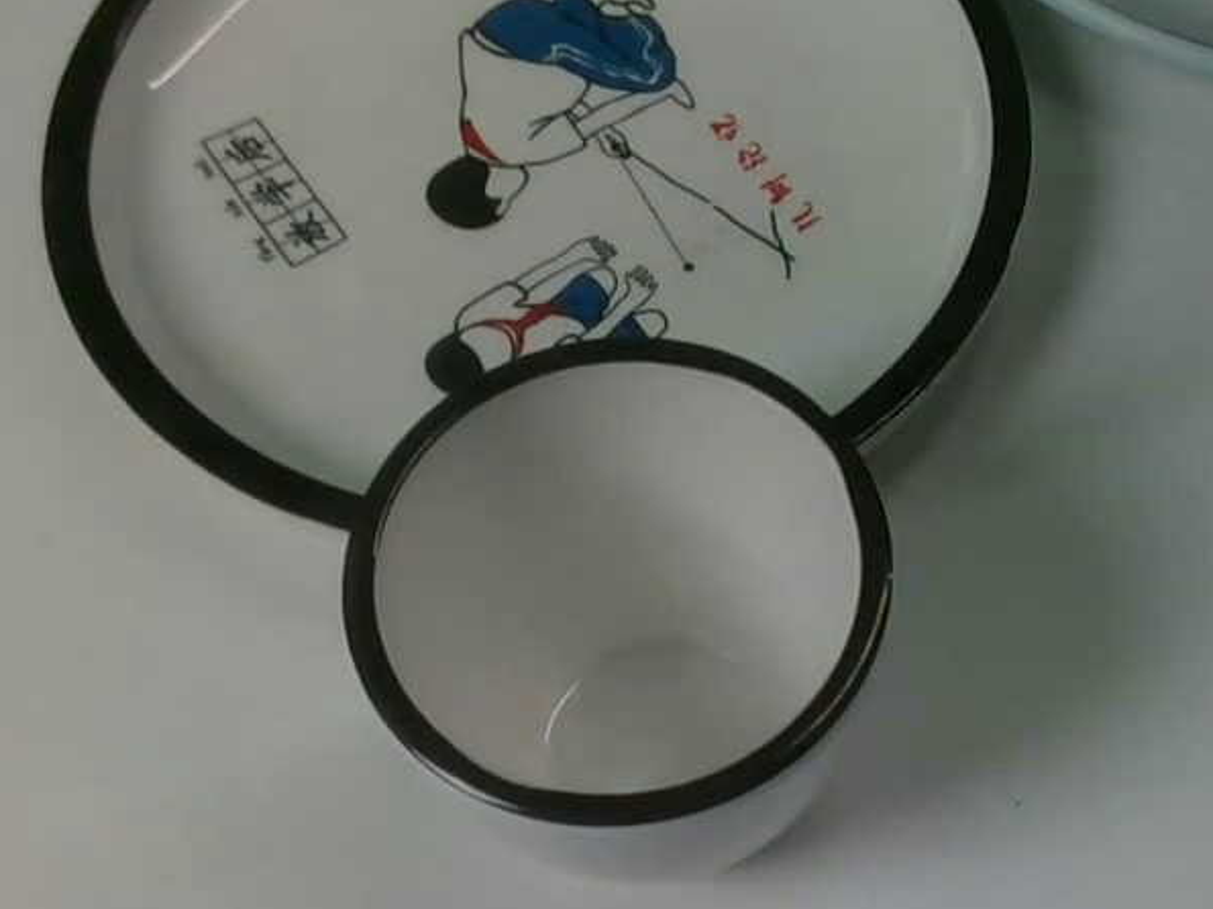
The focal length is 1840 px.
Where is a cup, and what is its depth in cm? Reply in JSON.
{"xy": [618, 573], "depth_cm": 31.1}
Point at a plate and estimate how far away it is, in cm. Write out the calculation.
Position in the image: (510, 104)
Opposite edges: (43, 186), (1026, 186)
Apparent span = 1026 - 43 = 983 px
Actual span ~ 18.7 cm
Distance from the camera = focal length * actual span / apparent span = 1840 * 18.7 / 983 = 35.0 cm
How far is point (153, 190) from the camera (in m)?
0.364
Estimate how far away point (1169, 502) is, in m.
0.355
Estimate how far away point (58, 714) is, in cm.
32.8
